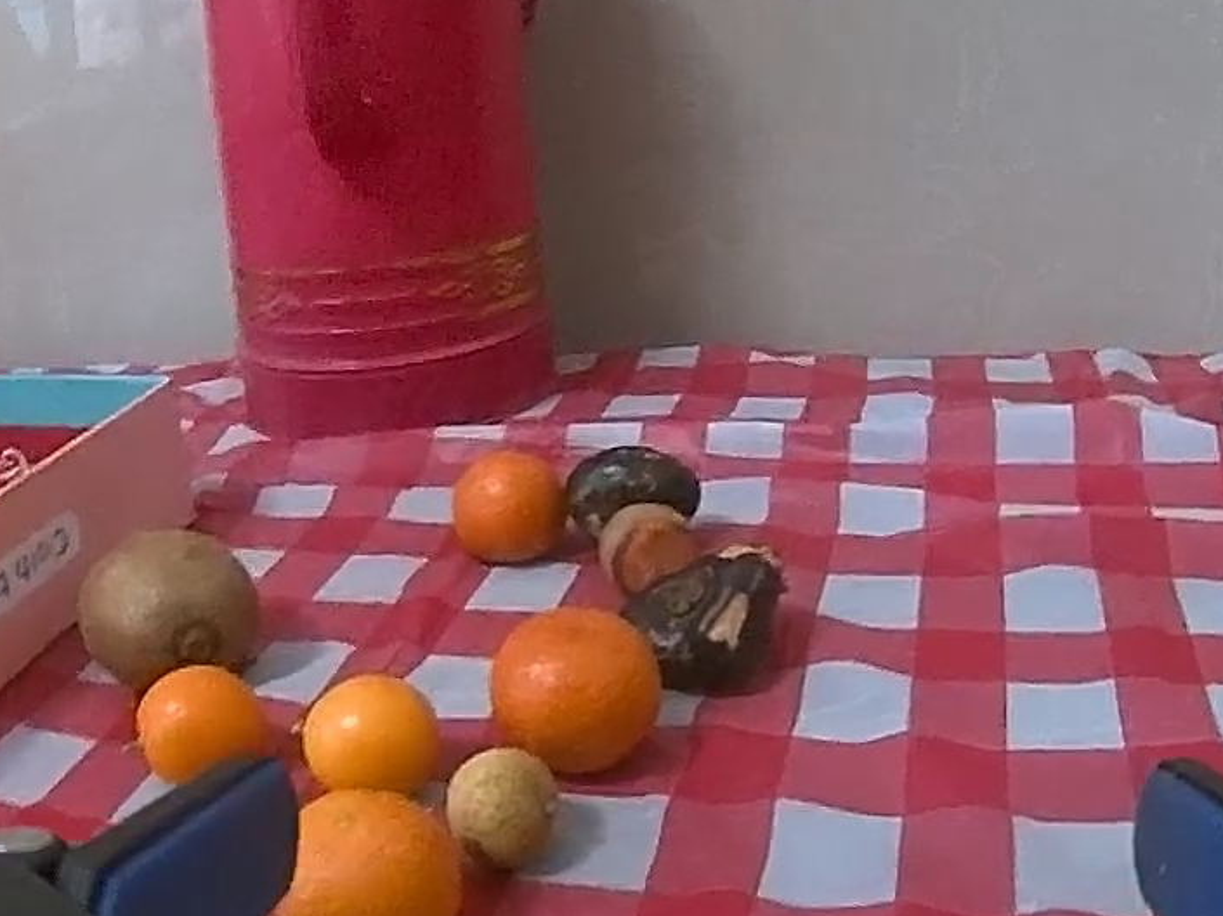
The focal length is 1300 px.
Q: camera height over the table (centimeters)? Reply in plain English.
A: The lens's height over the table is 19.1 cm.
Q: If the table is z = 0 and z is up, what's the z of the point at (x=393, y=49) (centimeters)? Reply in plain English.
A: Measured up from the table, the point at (x=393, y=49) is at 16.8 cm.
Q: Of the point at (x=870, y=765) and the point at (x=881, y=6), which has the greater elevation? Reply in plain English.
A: Of the point at (x=870, y=765) and the point at (x=881, y=6), the point at (x=881, y=6) is higher.
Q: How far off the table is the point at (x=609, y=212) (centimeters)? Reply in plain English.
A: Relative to the table, the height of the point at (x=609, y=212) is 6.7 cm.
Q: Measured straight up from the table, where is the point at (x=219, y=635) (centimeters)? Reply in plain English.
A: The point at (x=219, y=635) is 2.1 cm above the table.
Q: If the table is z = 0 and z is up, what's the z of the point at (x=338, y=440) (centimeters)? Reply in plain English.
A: Relative to the table, the height of the point at (x=338, y=440) is 0.0 cm.
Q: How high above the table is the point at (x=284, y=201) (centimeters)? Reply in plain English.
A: Measured up from the table, the point at (x=284, y=201) is at 10.8 cm.
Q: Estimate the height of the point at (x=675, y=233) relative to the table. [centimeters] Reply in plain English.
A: The point at (x=675, y=233) is 5.4 cm above the table.
